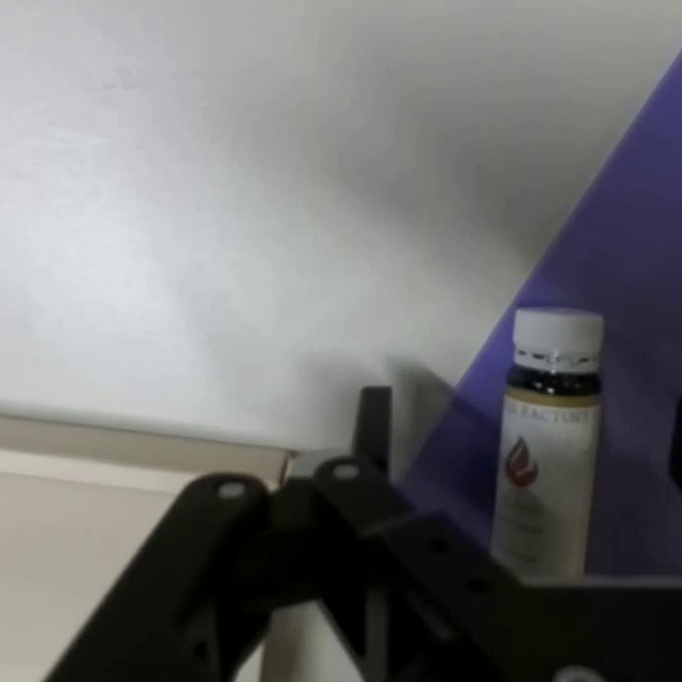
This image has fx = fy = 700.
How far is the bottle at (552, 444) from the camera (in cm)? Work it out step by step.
Actual span: about 2.3 cm
Edge pixels: (500, 440), (596, 449)
Apparent span = sqrt((596 - 500)^2 + (449 - 440)^2) = 96 px
Depth = focal length * actual span / apparent span = 700 * 2.3 / 96 = 16.8 cm
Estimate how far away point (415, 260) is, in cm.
18.4
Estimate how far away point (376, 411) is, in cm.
14.7
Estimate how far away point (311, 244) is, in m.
0.181
